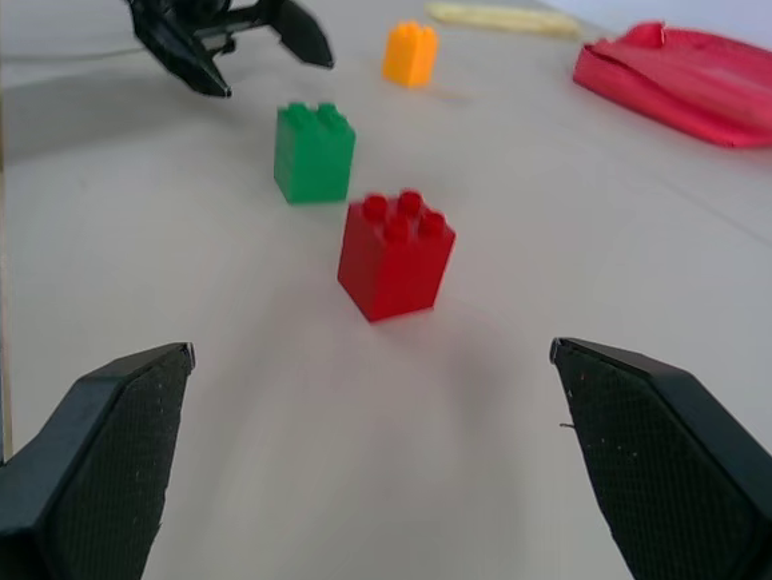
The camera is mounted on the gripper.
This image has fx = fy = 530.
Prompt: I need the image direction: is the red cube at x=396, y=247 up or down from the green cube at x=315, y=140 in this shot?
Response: Down.

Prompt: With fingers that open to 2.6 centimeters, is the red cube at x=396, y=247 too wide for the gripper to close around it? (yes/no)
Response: Yes.

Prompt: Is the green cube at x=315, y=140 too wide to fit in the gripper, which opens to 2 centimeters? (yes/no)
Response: Yes.

